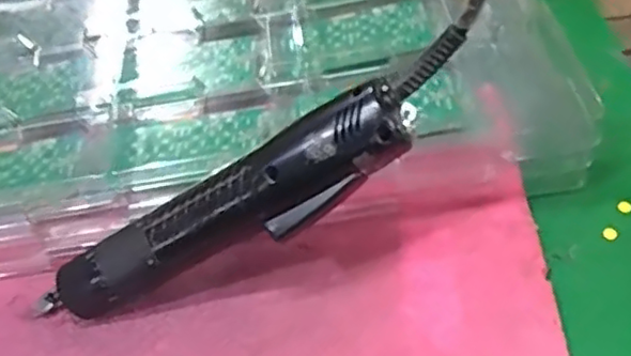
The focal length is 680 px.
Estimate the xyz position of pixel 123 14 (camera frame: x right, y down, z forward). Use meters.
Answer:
(-0.133, -0.114, 0.473)

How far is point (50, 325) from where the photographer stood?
36.8 cm

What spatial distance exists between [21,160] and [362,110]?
0.740ft

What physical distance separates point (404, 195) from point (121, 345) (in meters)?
0.17

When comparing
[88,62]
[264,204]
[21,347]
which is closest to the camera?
[264,204]

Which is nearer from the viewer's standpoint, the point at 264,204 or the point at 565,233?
the point at 264,204

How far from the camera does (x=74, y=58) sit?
464 mm

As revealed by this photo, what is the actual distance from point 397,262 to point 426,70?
115mm

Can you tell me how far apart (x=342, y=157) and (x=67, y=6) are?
31.5 centimetres

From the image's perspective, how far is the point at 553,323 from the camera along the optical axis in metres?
0.33

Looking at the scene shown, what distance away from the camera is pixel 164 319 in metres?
0.36

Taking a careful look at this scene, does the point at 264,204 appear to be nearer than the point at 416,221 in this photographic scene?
Yes

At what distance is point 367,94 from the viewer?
30.5cm

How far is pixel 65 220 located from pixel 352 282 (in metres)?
0.16

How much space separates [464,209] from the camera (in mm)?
380

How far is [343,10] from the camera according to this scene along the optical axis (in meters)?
0.47

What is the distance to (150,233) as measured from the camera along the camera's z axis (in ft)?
1.11

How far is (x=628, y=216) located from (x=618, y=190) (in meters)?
0.02

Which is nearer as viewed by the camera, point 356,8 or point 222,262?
point 222,262

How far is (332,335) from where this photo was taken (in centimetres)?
34.7

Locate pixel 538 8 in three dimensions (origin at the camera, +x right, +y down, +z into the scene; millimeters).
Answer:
(134, -102, 411)

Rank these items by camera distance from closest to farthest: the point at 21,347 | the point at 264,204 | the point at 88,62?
1. the point at 264,204
2. the point at 21,347
3. the point at 88,62

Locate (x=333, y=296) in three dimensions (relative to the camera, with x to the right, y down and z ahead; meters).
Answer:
(0.009, 0.063, 0.360)
